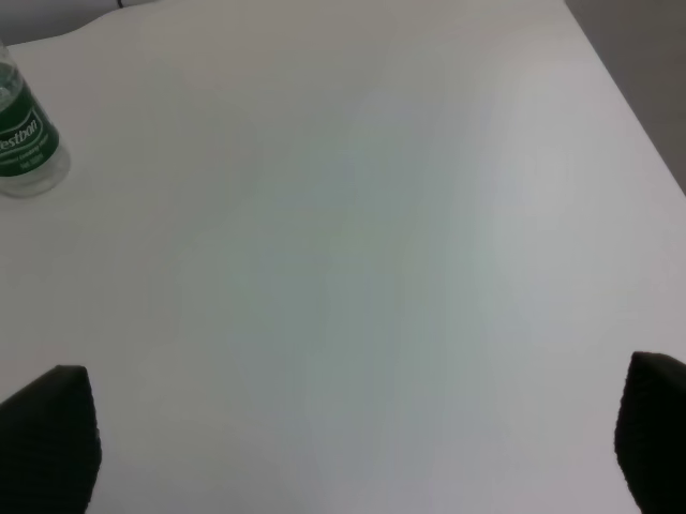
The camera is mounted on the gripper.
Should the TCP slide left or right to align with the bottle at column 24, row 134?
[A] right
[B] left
B
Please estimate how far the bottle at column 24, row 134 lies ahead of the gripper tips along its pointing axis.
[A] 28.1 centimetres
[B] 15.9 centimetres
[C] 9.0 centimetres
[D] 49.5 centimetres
A
